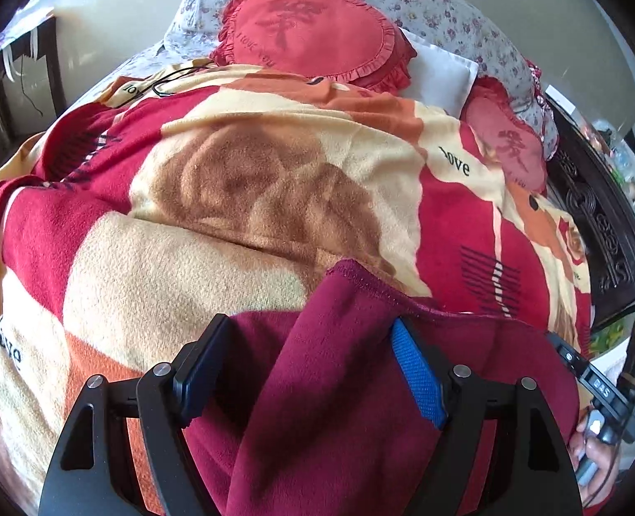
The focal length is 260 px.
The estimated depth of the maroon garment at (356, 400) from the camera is 0.099 m.
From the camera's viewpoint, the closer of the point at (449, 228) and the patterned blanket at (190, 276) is the patterned blanket at (190, 276).
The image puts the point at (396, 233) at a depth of 0.220 m.
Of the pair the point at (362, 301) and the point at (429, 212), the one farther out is the point at (429, 212).
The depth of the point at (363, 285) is 0.112 m.
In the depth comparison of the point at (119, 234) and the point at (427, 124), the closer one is the point at (119, 234).
